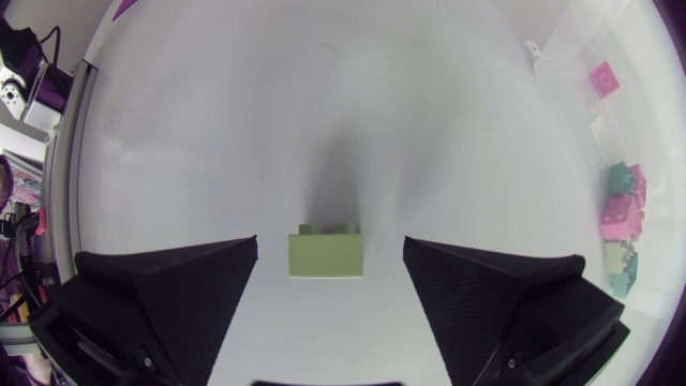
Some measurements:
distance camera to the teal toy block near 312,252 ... 4 inches
